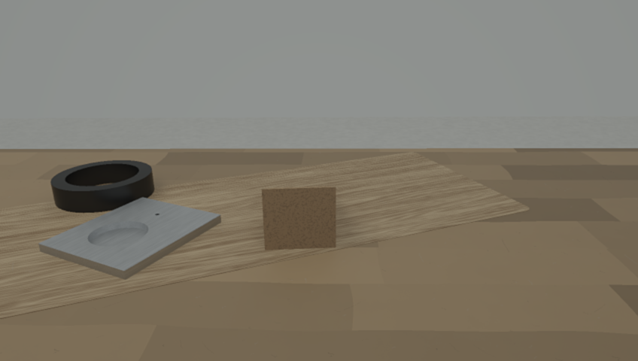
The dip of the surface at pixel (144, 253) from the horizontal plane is 1°.
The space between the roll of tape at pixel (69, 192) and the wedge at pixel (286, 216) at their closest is 13.2cm.
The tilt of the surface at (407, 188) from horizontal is 0°.
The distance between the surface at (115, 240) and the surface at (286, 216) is 15.9cm.
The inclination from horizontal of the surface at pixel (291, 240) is 90°.
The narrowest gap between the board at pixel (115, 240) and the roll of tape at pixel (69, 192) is 0.8cm.
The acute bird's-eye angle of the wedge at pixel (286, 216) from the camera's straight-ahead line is 3°.
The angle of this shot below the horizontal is 20°.
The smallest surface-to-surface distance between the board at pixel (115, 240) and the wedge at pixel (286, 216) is 4.5cm.
